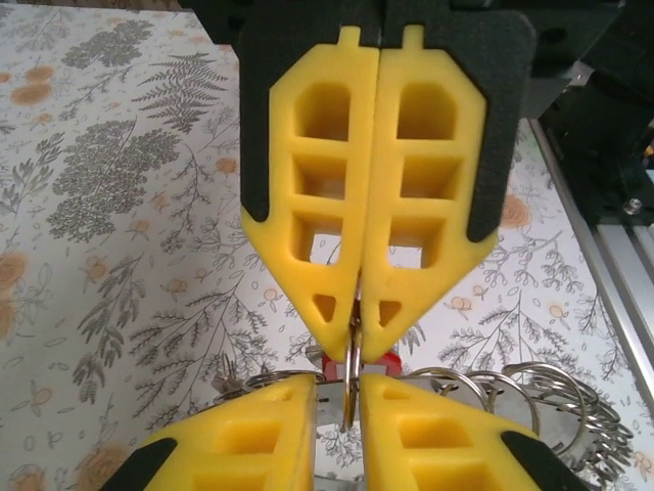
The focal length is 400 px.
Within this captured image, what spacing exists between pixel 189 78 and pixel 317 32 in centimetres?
43.9

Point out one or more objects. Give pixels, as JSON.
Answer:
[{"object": "thin keyring", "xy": [349, 373]}]

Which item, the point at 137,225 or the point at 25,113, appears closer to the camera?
the point at 137,225

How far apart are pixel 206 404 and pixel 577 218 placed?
1.059 ft

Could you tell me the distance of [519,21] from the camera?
0.066 metres

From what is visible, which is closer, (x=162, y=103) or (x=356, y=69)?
(x=356, y=69)

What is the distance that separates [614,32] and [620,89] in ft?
0.164

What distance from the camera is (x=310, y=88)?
0.239ft

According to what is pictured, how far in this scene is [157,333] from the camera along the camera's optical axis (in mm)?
263

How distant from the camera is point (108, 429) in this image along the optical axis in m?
0.226

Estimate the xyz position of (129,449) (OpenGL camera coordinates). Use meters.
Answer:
(-0.112, -0.114, -0.220)

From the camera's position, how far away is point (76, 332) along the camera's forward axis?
261mm

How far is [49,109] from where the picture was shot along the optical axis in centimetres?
40.9

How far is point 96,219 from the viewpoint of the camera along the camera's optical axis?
1.052 feet

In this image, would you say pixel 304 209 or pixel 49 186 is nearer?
pixel 304 209

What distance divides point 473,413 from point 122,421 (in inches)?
8.96

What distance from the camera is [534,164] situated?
1.232 ft

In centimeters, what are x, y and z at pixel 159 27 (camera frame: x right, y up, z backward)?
(-22.7, 29.2, -52.5)
